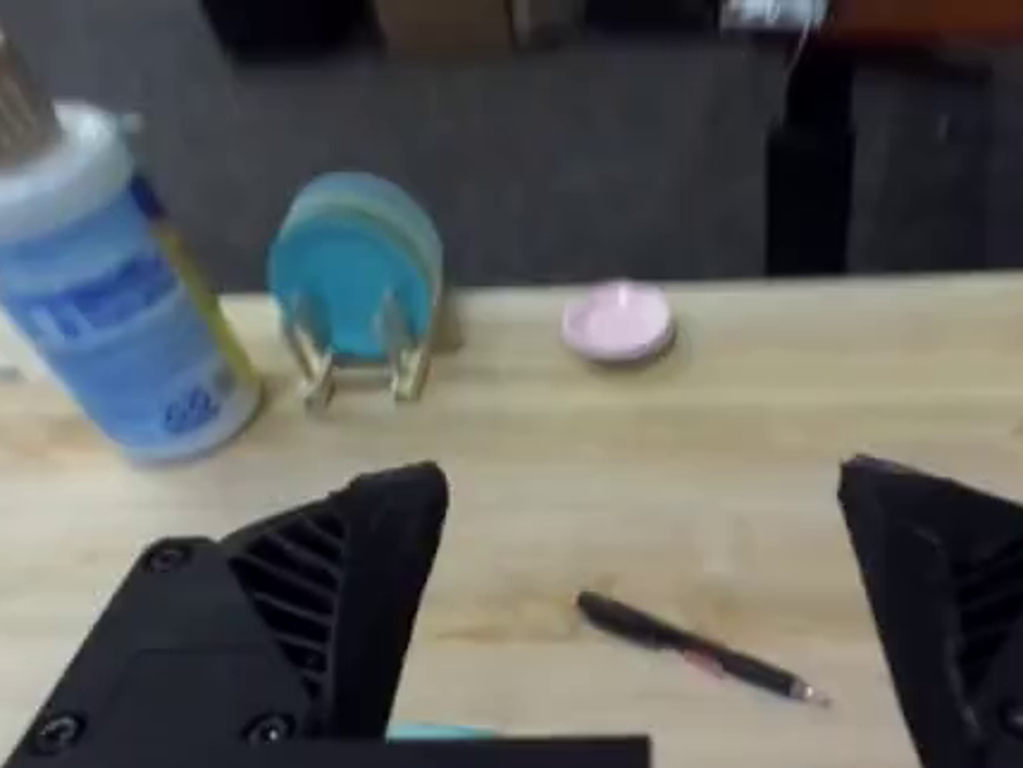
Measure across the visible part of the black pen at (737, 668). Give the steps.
Actual size ≈ 14.3 cm
Edge pixels: (578, 602), (827, 705)
Apparent size = √((827 − 578)² + (705 − 602)²) = 269 px
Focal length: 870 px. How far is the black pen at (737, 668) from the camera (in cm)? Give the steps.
Depth = focal length × actual size ÷ apparent size = 870 × 14.3 ÷ 269 = 46.2 cm
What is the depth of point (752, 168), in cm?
239.5
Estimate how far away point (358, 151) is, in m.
2.69
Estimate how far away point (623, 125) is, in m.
2.63
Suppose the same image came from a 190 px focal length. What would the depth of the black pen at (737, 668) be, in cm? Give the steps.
Depth = focal length × actual size ÷ apparent size = 190 × 14.3 ÷ 269 = 10.1 cm
